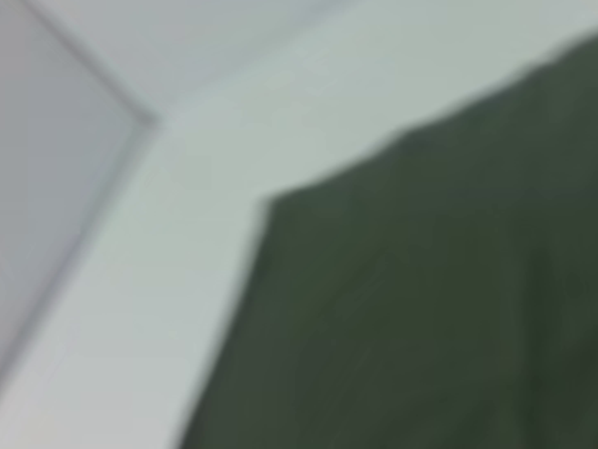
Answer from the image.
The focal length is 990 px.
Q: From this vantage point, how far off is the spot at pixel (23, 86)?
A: ~103.2 centimeters
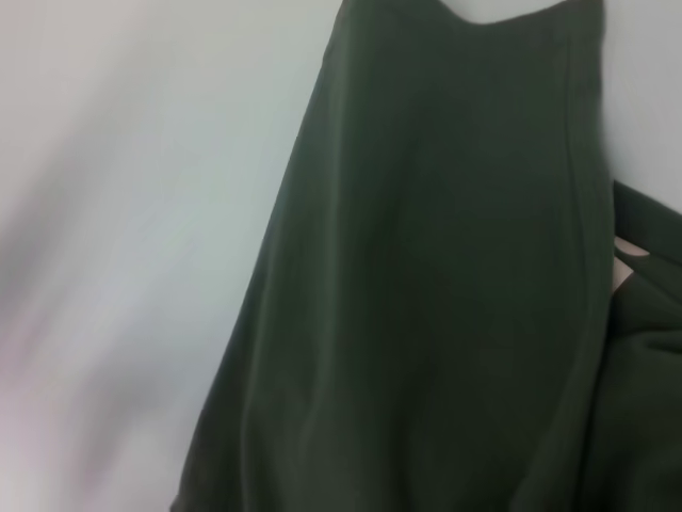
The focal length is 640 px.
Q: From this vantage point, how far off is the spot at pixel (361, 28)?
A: ~31.3 centimeters
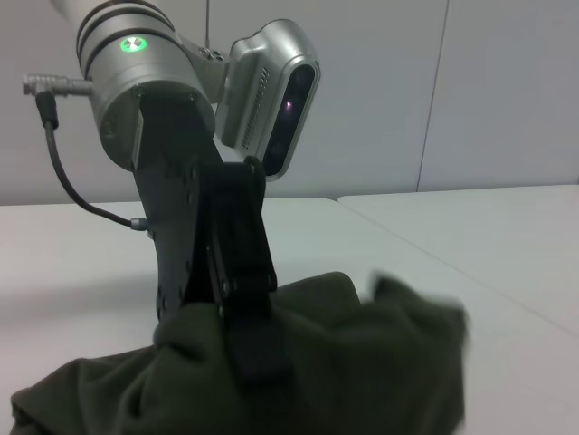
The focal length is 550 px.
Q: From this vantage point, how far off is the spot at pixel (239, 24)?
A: ~76.4 centimeters
